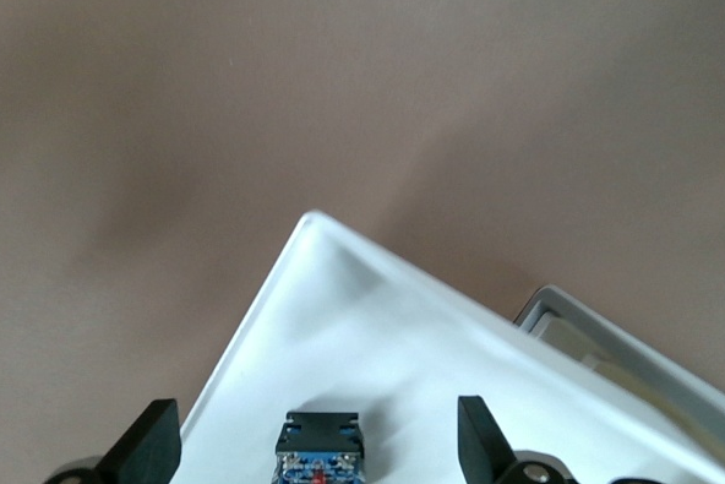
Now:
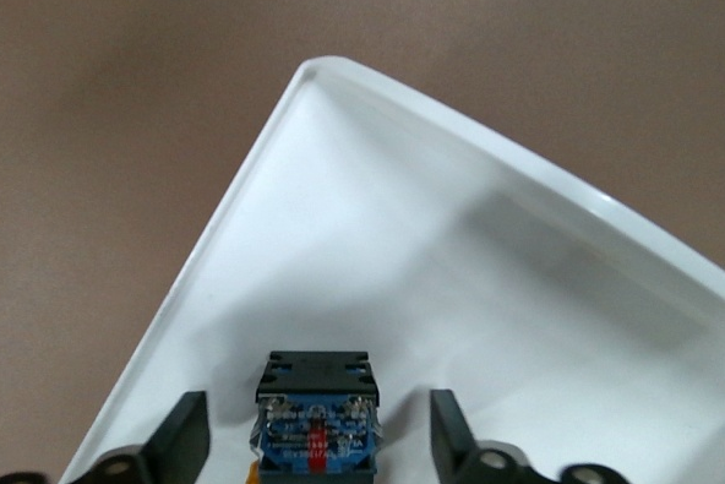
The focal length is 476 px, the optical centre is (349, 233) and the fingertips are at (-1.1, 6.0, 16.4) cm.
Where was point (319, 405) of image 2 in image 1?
[319, 459]
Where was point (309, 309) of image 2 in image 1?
[314, 383]
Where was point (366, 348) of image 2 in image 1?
[357, 410]
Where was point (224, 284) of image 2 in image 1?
[251, 367]
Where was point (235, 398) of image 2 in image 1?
[260, 454]
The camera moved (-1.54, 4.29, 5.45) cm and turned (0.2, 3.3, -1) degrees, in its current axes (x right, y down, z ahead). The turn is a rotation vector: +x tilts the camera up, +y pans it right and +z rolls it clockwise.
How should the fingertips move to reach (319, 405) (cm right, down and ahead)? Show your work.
Match in image 1: (319, 459)
Lens distortion: small
Corrected for the turn = (319, 459) rotated by (-0.2, -3.3, 1) degrees = (287, 462)
Disparity in y = 462 - 405 = 57 px
Pixels from centre = 462 - 233 = 229 px
Depth = (focal length * move down - pixels from centre * move ahead) / disparity = (476 * 4.29 - 229 * 5.45) / 57 = (2042.04 - 1248.05) / 57 = 793.99 / 57 = 13.9 cm
Right of the camera = (x - centre x) * depth / focal length = (319 - 349) * 13.9 / 476 = -0.9 cm
Down from the camera = (y - centre y) * depth / focal length = (405 - 233) * 13.9 / 476 = 5.0 cm
From the fingertips = (right, down, depth) - fingertips = (-0.9, 5.0, 13.9) - (-1.1, 6.0, 16.4) = (0.2, -1.0, -2.5) cm
Between the fingers? maybe
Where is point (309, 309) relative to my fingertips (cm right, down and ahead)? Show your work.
Match in image 1: (314, 383)
Lens distortion: small
Corrected for the turn = (314, 383) rotated by (-0.2, -3.3, 1) degrees = (284, 385)
Disparity in y = 385 - 309 = 76 px
Pixels from centre = 385 - 233 = 152 px
Depth = (focal length * move down - pixels from centre * move ahead) / disparity = (476 * 4.29 - 152 * 5.45) / 76 = (2042.04 - 828.4) / 76 = 1213.64 / 76 = 16.0 cm
Right of the camera = (x - centre x) * depth / focal length = (309 - 349) * 16.0 / 476 = -1.3 cm
Down from the camera = (y - centre y) * depth / focal length = (309 - 233) * 16.0 / 476 = 2.6 cm
From the fingertips = (right, down, depth) - fingertips = (-1.3, 2.6, 16.0) - (-1.1, 6.0, 16.4) = (-0.2, -3.4, -0.4) cm
Between the fingers? no
